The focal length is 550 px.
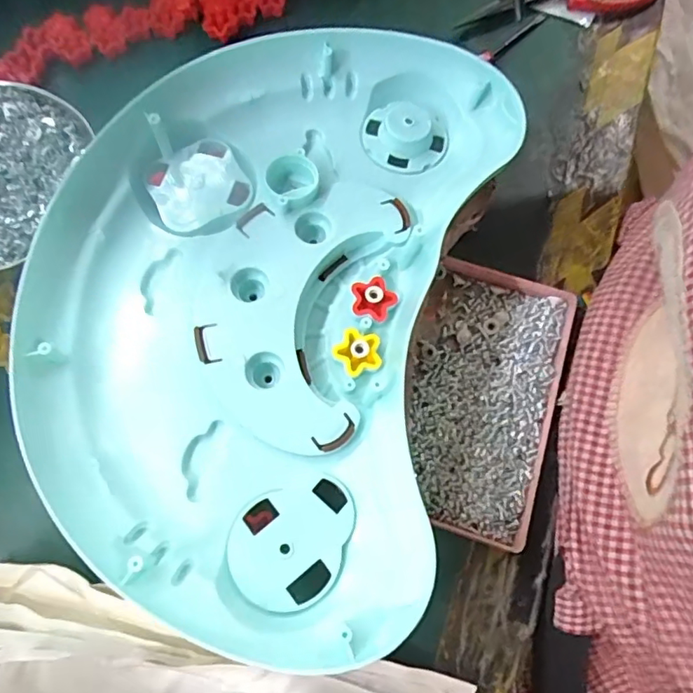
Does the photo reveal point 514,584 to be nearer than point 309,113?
Yes

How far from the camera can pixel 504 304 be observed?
13.98 inches

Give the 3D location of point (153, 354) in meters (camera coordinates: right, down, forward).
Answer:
(-0.102, 0.004, 0.285)

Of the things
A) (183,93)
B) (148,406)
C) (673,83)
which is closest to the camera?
(148,406)

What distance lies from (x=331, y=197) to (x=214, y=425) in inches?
5.76

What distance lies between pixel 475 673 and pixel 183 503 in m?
0.18

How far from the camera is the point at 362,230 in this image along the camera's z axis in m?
0.32

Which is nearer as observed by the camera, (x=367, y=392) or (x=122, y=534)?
(x=122, y=534)

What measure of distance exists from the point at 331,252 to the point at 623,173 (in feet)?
0.78

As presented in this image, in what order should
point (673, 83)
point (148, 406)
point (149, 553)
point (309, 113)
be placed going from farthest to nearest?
1. point (673, 83)
2. point (309, 113)
3. point (148, 406)
4. point (149, 553)

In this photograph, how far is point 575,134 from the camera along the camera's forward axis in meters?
0.41

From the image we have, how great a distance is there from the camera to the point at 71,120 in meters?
0.33

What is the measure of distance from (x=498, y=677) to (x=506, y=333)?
190 mm

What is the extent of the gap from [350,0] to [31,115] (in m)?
0.26

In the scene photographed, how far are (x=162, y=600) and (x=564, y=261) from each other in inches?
12.40

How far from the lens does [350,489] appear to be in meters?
0.27

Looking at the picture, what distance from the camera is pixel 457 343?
1.134ft

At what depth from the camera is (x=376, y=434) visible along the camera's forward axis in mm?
277

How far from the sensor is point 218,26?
399 millimetres

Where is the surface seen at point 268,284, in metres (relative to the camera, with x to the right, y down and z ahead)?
(-0.044, -0.035, 0.304)

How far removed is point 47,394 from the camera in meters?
0.26

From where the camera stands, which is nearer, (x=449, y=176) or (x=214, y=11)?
(x=449, y=176)

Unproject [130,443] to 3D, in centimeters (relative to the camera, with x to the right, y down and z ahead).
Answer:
(-10.7, 4.8, 26.8)
